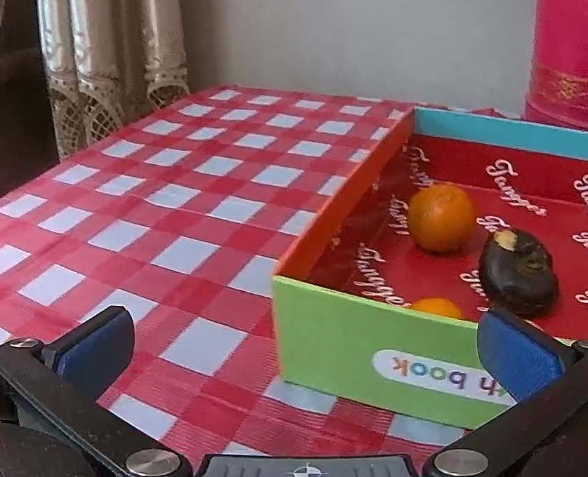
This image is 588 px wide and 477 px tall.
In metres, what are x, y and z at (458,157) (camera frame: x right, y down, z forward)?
(0.124, -0.060, 0.380)

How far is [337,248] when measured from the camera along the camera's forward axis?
266 millimetres

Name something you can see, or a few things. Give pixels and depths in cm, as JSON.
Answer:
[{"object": "shallow box", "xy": [357, 332], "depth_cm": 19.2}, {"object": "dark brown fruit", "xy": [519, 273], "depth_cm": 24.8}]

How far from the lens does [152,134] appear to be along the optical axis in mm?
515

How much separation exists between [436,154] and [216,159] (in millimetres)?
187

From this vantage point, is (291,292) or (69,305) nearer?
(291,292)

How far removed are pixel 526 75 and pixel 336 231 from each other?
1.362 ft

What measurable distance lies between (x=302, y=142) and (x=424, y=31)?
232 millimetres

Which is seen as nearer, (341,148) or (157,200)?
(157,200)

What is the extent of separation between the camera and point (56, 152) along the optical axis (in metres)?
0.75

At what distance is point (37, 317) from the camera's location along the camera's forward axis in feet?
0.87

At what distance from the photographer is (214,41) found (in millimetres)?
703

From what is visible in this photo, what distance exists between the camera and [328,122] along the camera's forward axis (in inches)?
20.89

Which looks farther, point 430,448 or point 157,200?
point 157,200

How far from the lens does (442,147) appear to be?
0.38m

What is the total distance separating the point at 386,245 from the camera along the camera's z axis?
1.050ft

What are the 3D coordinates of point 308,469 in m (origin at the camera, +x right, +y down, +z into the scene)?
(0.002, 0.030, 0.064)

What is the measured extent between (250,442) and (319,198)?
0.21 metres
